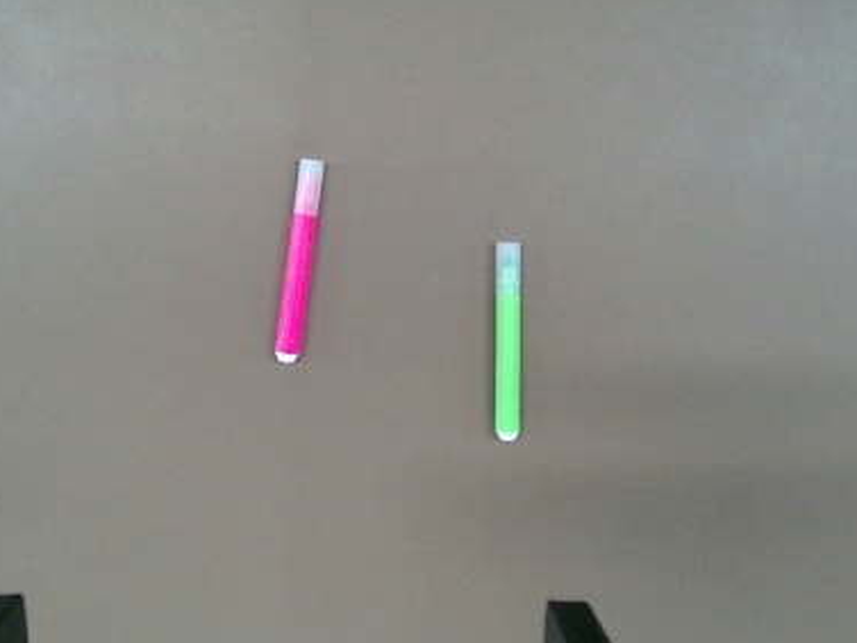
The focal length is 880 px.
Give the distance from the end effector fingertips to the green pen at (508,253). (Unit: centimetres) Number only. 43.7
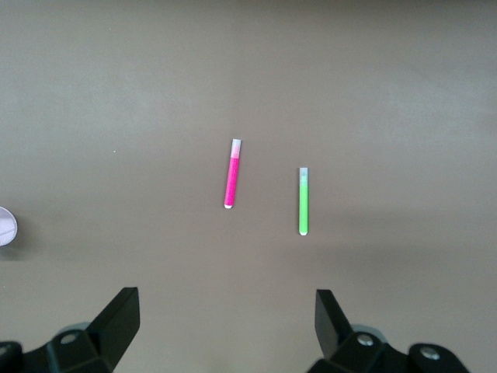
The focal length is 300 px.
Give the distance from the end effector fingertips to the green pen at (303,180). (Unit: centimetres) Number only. 43.6
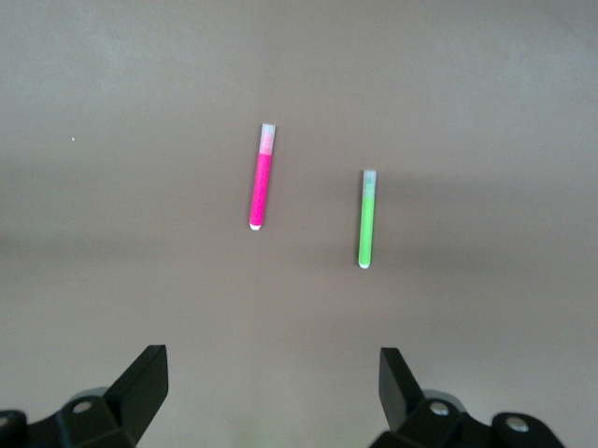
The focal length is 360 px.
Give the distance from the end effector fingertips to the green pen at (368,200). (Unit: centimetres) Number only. 32.9
